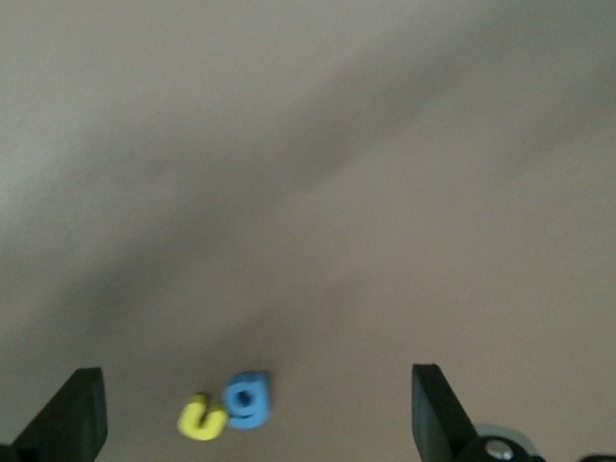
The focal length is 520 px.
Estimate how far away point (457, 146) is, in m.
0.269
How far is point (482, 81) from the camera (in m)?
0.260
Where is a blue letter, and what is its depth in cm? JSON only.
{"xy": [248, 399], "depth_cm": 30.8}
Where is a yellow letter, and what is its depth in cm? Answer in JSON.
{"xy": [202, 416], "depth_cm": 31.0}
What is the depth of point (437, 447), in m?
0.120
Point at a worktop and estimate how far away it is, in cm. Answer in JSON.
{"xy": [291, 61], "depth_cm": 25.6}
